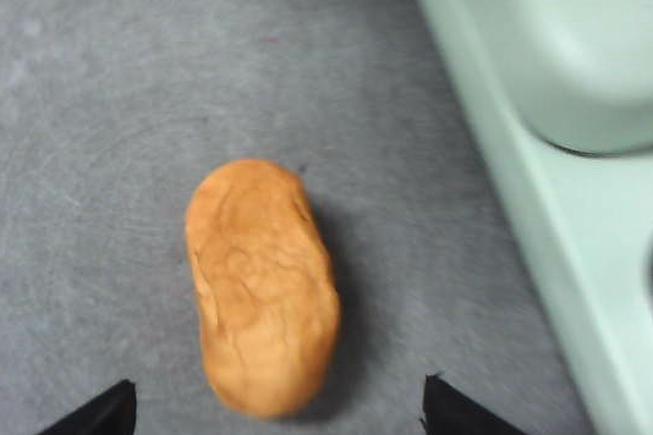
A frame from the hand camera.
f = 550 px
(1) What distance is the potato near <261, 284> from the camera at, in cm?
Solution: 18.0 centimetres
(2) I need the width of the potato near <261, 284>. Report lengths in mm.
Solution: 46 millimetres
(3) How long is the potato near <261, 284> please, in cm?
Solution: 9.0 centimetres
